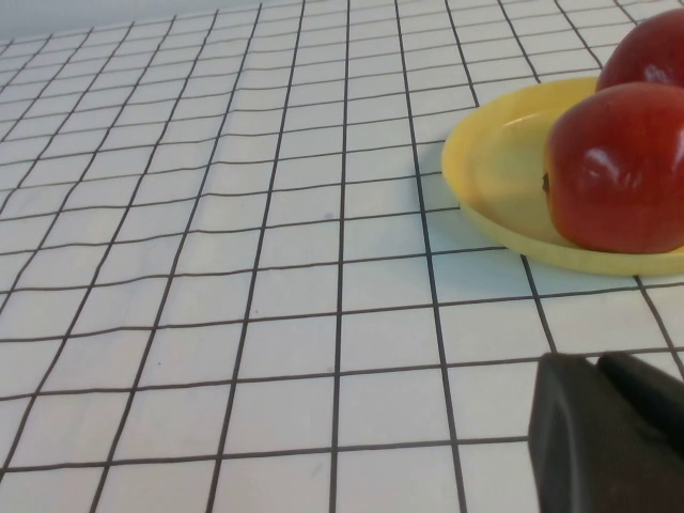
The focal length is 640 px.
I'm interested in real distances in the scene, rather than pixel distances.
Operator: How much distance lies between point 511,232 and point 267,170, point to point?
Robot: around 18.9 cm
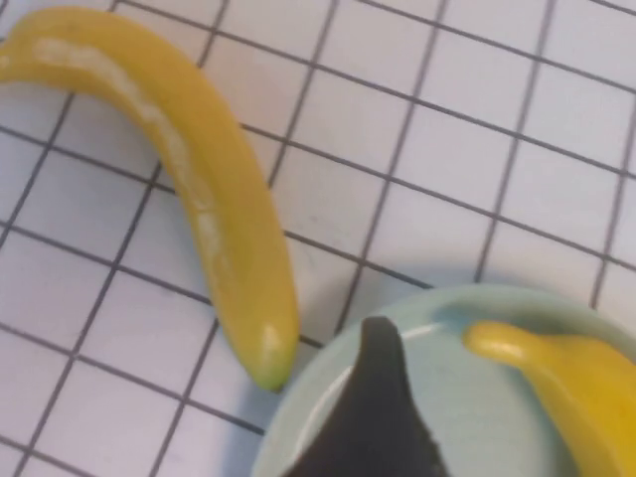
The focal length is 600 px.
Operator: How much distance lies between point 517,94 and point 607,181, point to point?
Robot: around 6.0 cm
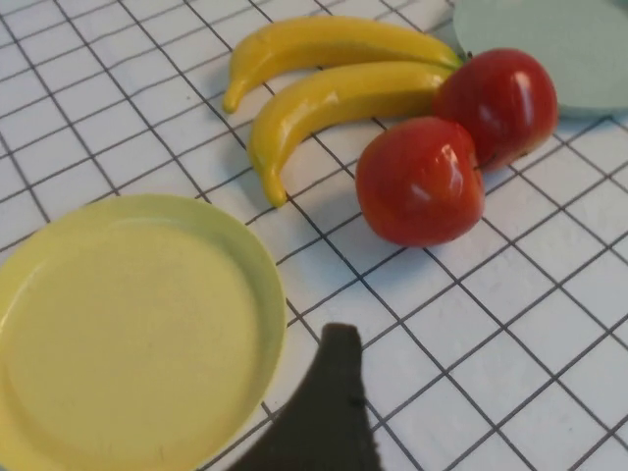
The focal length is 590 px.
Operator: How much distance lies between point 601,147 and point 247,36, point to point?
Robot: around 27.0 cm
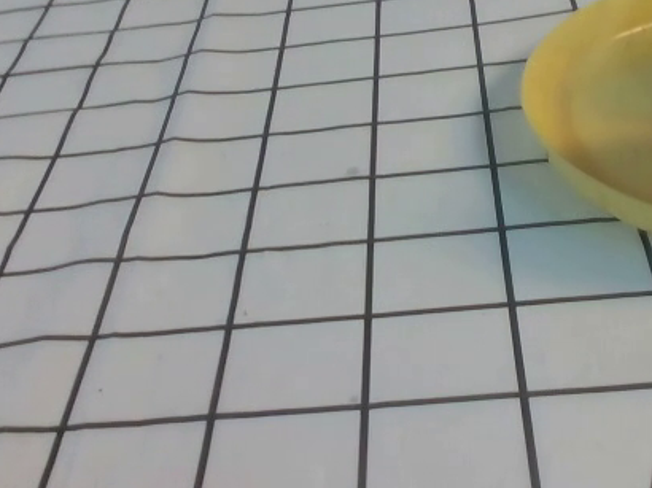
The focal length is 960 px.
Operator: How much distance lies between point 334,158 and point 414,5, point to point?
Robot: around 13.7 cm
